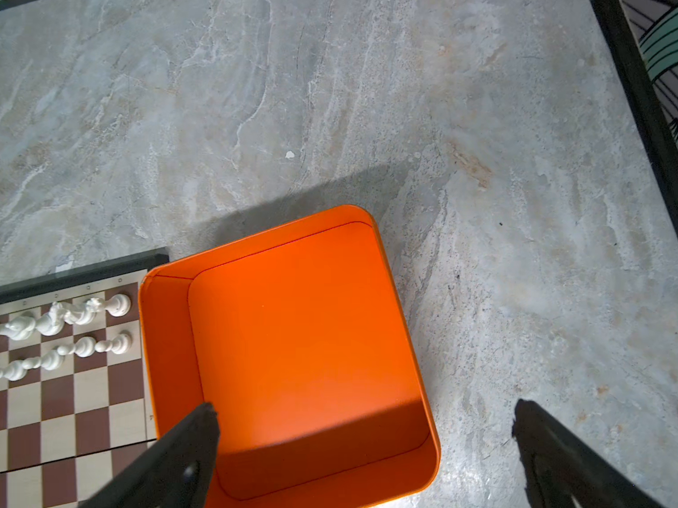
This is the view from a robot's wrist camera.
> From this vantage point, how far off is the point at 498,395? Roughly is fine.
That's 23 cm.
> From this vantage point, how far off is the point at 440,455? Roughly is fine.
The point at 440,455 sits about 19 cm away.
> Tell me the depth offset from the point at 111,351 to the point at 136,98. Roughly is fine.
5 cm farther.
> Report the depth value at the point at 450,280. Roughly is fine.
It's 25 cm away.
